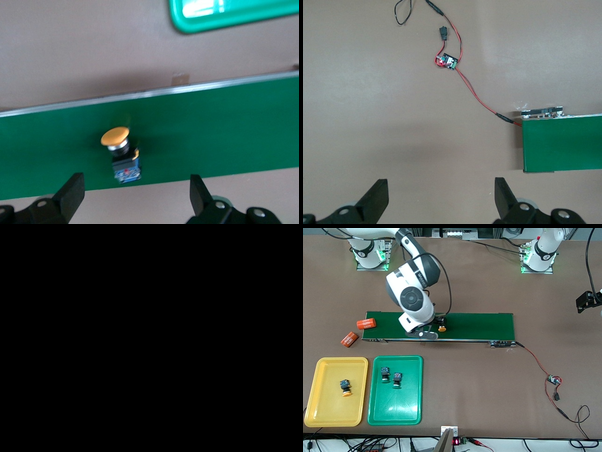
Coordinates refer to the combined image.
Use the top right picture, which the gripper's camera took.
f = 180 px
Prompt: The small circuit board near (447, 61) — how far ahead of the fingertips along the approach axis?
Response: Roughly 0.399 meters.

